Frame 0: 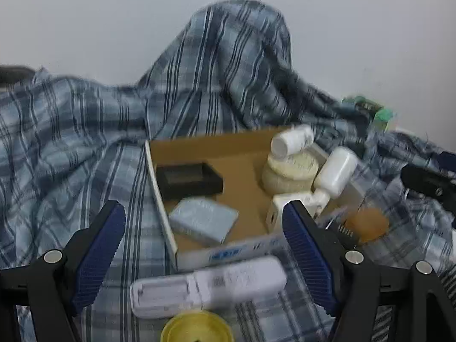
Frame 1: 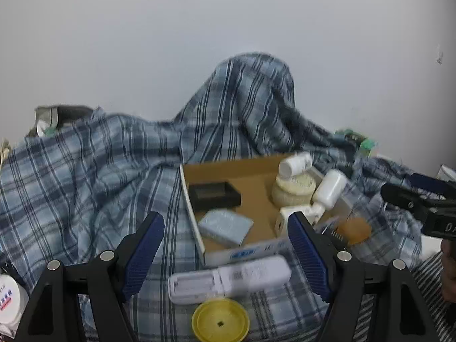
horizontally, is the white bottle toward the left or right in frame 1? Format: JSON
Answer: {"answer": "right"}
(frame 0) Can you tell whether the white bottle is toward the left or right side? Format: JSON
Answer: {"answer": "right"}
